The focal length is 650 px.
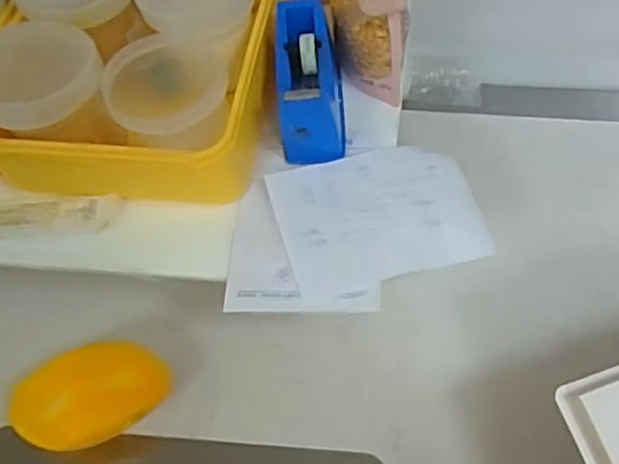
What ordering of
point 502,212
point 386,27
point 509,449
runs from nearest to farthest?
point 386,27
point 509,449
point 502,212

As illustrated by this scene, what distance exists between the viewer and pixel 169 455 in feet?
2.147

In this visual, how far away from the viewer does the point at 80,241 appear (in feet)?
2.004

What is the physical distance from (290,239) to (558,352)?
32.4 centimetres

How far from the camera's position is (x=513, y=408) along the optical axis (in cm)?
65.4

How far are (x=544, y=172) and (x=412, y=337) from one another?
248 millimetres

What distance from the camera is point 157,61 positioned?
0.580 m

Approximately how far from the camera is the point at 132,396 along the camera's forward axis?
656 mm

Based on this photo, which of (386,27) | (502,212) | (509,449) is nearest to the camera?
(386,27)

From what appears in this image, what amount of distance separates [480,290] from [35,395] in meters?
0.443

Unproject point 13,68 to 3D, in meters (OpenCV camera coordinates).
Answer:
(-0.232, -0.133, 0.567)

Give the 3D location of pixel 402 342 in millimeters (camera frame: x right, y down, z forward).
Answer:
(101, 115, 672)

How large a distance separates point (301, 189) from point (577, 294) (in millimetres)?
338

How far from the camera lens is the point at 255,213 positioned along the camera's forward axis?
1.945ft

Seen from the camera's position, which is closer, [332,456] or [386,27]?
[386,27]

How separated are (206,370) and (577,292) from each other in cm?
40.4

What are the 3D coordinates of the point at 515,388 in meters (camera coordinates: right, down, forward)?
(0.220, 0.165, 0.663)

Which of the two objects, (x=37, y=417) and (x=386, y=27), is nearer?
(x=386, y=27)

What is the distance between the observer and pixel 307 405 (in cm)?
65.5

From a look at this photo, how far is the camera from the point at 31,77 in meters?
0.579

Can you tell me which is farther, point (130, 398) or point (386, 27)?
point (130, 398)

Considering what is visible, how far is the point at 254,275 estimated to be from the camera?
1.870 ft

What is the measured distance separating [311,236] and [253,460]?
0.749 feet
